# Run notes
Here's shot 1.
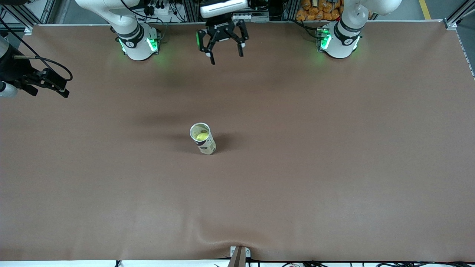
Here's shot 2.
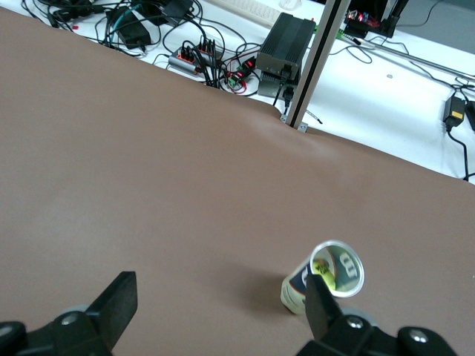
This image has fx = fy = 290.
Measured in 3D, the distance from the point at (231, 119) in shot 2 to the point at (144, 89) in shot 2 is 0.270 metres.
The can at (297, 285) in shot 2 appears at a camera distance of 0.459 metres.
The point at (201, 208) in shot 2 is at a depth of 0.648 metres.
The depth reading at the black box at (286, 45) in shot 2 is 0.825 metres.
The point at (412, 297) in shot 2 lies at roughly 0.593 metres from the camera.
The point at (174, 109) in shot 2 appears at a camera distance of 0.797 metres.
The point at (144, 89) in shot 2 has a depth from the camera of 0.825 metres.
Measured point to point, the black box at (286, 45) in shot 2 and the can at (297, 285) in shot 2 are 0.668 metres apart.
